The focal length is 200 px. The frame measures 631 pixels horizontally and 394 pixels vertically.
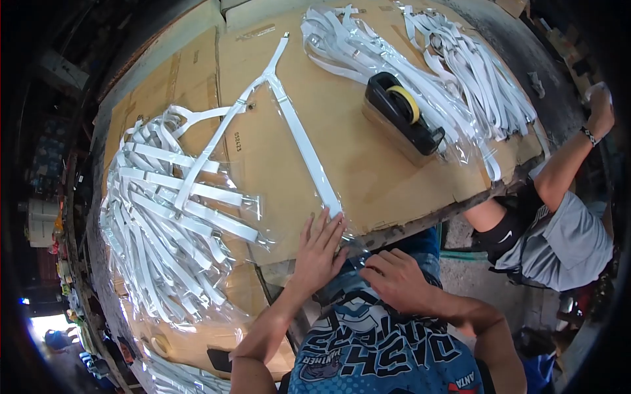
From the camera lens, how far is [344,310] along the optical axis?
0.347 m

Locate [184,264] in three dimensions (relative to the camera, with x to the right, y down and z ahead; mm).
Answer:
(-334, 159, 401)

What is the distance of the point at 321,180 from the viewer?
415 millimetres

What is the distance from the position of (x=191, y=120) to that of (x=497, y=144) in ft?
2.873

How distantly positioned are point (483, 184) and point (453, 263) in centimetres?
91.3

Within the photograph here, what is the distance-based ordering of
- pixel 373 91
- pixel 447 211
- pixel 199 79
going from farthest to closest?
pixel 199 79 > pixel 447 211 > pixel 373 91

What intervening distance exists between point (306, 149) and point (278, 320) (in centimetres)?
35.9

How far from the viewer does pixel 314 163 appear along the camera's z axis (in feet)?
1.393

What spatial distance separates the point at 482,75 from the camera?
358 mm

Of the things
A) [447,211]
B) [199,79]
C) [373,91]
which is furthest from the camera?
[199,79]

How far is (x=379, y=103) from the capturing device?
36.2 centimetres

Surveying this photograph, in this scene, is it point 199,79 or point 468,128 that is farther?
point 199,79

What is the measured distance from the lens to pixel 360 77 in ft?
1.412

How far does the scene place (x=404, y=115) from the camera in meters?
0.348

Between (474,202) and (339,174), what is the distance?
0.345 m

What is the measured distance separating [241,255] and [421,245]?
447mm

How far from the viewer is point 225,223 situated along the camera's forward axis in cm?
41.9

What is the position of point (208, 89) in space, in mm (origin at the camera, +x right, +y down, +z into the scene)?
(-335, -336, 478)

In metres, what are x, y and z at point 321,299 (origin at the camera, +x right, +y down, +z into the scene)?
(0.007, 0.264, 0.491)

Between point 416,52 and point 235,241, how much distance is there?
2.406ft

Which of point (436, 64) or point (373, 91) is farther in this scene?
point (436, 64)

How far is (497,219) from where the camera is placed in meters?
0.432
